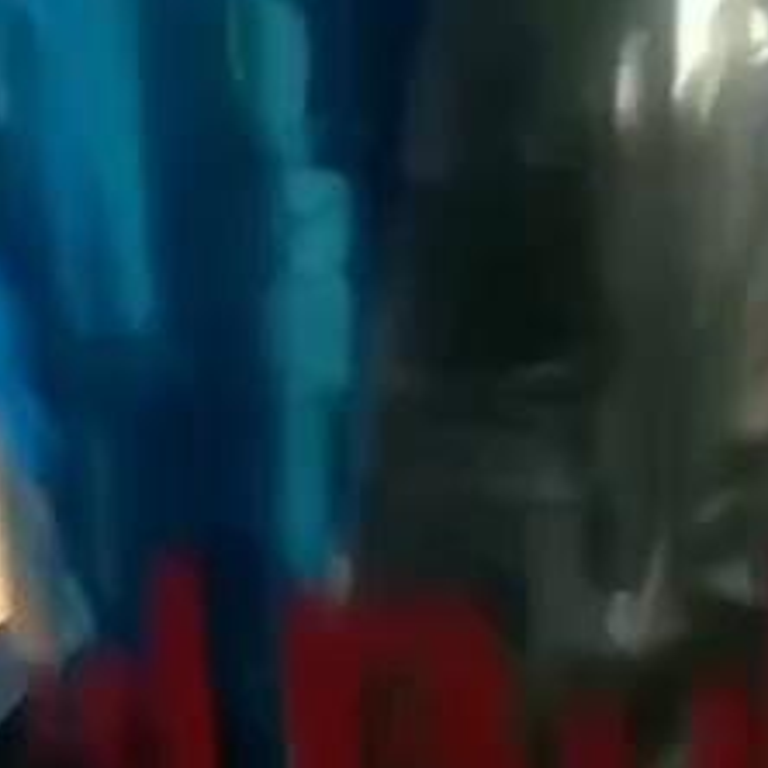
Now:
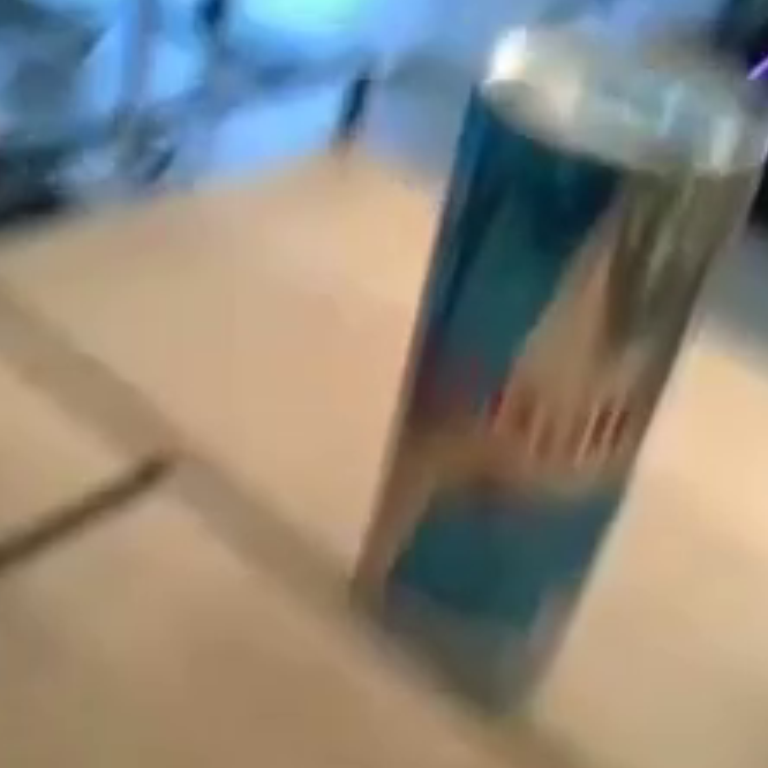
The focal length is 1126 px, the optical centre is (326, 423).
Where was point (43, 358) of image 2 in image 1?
out of view
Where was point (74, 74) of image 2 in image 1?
out of view
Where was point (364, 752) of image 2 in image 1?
out of view
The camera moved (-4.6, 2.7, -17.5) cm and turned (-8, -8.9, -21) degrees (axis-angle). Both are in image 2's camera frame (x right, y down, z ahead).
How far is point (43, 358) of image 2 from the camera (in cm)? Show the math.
In image 1: out of view, so can't triangulate
Estimated depth: about 33.3 cm
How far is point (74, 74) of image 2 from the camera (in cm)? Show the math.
In image 1: out of view, so can't triangulate
Estimated depth: about 291.3 cm
